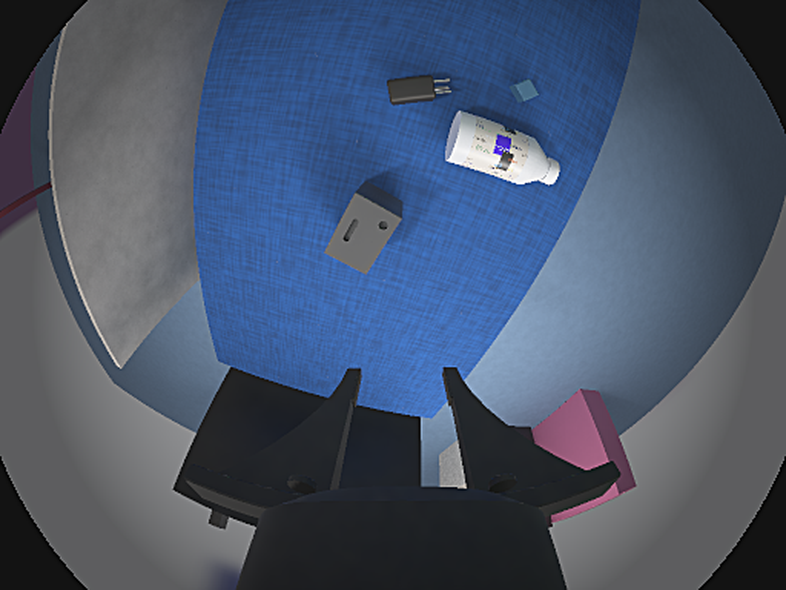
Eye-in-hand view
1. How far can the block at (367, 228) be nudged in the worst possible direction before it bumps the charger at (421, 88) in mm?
93 mm
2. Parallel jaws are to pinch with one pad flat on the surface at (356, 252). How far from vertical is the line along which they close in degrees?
0°
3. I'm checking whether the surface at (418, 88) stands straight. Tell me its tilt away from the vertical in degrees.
88°
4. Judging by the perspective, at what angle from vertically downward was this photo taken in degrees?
35°
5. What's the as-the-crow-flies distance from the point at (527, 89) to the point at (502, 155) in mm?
93 mm
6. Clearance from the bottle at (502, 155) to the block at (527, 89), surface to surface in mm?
38 mm
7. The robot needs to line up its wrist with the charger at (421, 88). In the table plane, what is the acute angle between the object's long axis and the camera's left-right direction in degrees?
9°
